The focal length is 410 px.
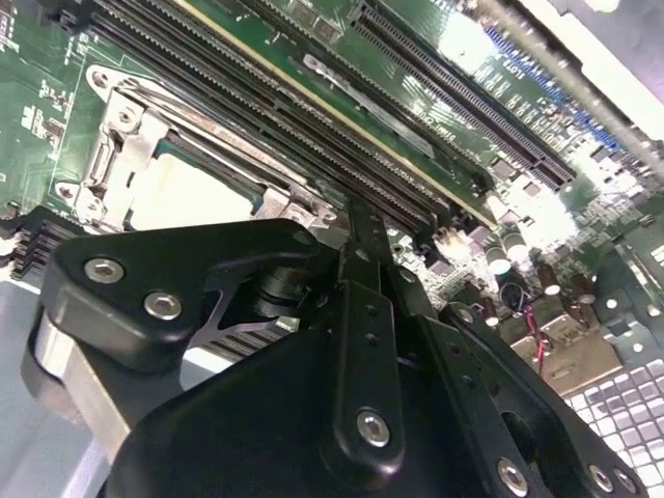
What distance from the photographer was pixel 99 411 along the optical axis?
0.217 feet

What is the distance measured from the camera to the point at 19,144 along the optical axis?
0.525 feet

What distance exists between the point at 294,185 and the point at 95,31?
3.15 inches

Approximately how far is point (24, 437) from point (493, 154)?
215mm

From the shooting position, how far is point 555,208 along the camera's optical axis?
157 mm

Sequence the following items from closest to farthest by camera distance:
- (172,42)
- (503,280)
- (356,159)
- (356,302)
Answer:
(356,302), (172,42), (356,159), (503,280)

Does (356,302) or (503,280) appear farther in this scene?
(503,280)

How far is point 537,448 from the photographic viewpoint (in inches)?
3.50

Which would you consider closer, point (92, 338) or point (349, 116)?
point (92, 338)

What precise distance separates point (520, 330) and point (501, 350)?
3.43 inches

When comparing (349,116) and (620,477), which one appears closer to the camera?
(620,477)

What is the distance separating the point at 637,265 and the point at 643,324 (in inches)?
0.91

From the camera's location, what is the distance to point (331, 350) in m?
0.080

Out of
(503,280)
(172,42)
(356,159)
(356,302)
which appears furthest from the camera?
(503,280)

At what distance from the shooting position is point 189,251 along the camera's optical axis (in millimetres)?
86

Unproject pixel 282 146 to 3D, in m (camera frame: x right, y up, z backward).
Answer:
(-0.017, 0.036, -0.148)

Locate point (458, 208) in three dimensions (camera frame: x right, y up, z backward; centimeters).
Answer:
(4.7, 1.4, -15.0)

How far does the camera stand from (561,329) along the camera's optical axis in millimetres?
176

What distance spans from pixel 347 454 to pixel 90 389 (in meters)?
0.043

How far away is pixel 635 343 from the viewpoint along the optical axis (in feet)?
0.509

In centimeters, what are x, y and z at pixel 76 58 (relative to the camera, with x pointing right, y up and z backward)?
(-8.6, 6.3, -13.7)

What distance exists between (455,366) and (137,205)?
0.447 ft

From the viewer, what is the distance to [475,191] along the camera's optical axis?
0.148m
